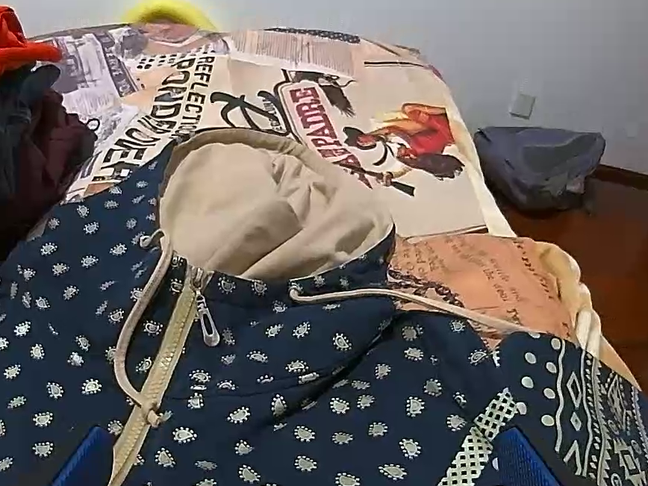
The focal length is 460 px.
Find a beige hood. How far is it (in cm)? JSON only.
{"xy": [263, 202], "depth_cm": 31.1}
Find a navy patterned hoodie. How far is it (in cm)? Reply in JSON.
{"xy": [286, 456], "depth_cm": 21.6}
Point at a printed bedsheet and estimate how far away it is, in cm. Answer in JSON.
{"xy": [316, 105], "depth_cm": 58.2}
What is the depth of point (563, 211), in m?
1.402
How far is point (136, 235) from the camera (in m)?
0.321
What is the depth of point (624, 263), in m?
1.244
